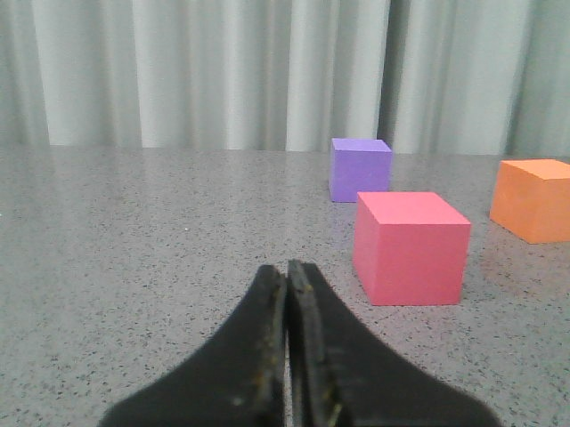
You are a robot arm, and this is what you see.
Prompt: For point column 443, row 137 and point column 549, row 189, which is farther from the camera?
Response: point column 443, row 137

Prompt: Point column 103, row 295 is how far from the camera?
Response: It's roughly 29.8 cm from the lens.

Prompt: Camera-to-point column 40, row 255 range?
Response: Close to 35.1 cm.

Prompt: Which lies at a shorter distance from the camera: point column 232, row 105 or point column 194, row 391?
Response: It looks like point column 194, row 391 is nearer.

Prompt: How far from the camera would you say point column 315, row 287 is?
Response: Approximately 9.8 cm.

